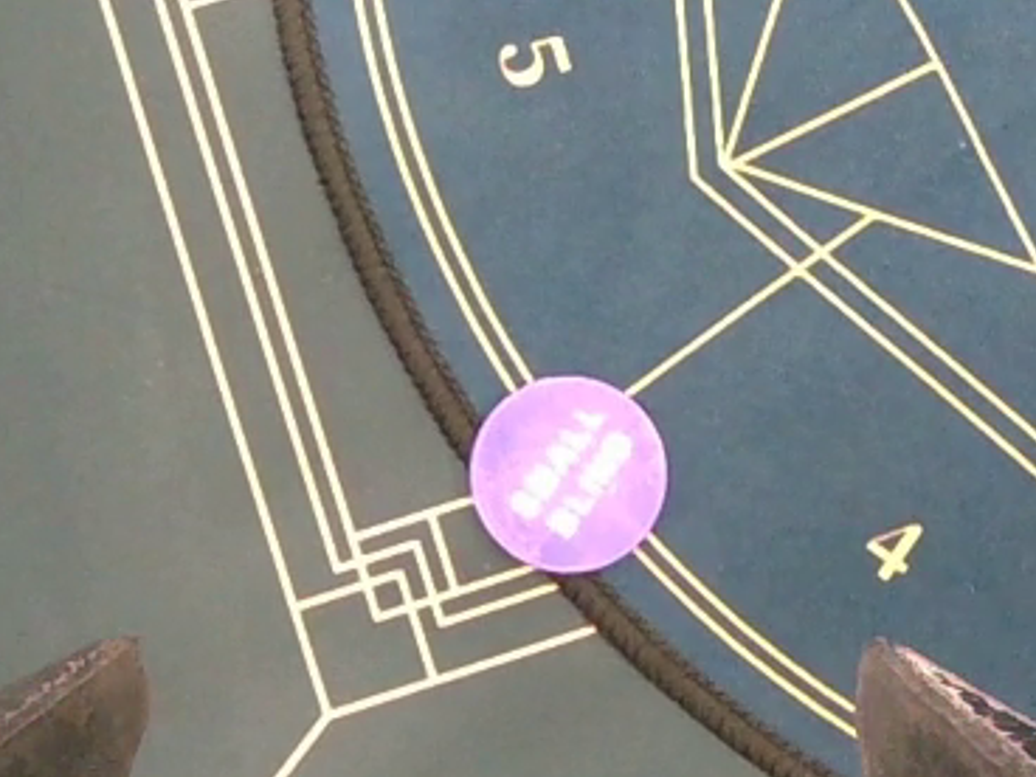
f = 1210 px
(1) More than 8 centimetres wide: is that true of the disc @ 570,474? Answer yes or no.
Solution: no
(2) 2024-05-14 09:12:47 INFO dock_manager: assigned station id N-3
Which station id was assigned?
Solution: The assigned station id was N-3.
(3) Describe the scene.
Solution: A purple marker reading "SMALL BLIND" lies on a blue and grey-green surface printed with pale yellow lines and the numbers 5 and 4. A dark braided cord curves across the surface and passes under the marker. Two dark gripper fingertips show at the bottom corners.
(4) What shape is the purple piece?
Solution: Round and flat
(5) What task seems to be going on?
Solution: The gripper seems to be about to pick up the purple marker, or to have just put it down.
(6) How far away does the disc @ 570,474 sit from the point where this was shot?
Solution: 29.2 centimetres
